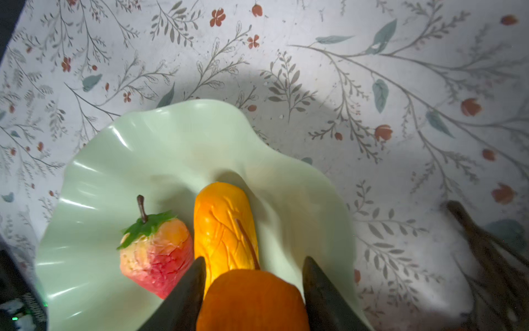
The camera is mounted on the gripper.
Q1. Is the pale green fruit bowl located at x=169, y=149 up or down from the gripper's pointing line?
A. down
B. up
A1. B

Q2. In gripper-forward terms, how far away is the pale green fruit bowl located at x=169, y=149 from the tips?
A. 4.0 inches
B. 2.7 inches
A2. B

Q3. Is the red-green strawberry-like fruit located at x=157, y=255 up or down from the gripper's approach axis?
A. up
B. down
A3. B

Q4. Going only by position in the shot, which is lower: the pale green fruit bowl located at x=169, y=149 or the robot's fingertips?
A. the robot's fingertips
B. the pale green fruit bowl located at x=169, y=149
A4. A

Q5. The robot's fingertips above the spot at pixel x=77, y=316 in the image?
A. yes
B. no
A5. A

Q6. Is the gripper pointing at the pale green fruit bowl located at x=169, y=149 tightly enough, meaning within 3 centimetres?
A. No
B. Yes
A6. A

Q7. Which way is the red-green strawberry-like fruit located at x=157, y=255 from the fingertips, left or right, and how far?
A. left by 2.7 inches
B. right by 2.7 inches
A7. A

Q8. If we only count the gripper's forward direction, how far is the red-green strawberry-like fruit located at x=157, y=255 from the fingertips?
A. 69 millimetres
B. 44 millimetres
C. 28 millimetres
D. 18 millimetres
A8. C

